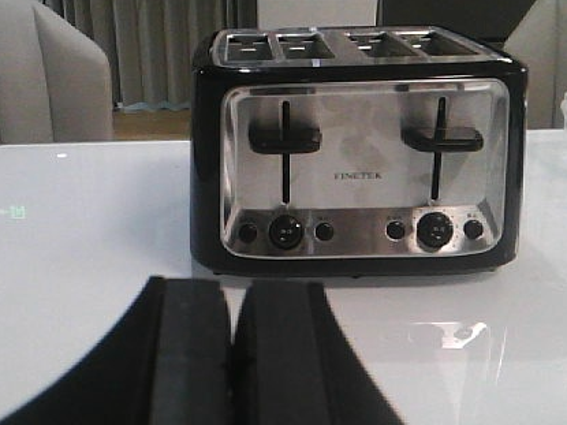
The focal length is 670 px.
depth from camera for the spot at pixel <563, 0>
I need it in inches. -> Looks like 68.3 in.
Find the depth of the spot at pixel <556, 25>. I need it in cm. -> I'd estimate 174.4 cm.
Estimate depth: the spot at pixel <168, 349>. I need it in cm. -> I'd say 9.4 cm.
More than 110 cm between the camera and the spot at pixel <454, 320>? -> nope
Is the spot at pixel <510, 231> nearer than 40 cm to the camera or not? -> nope
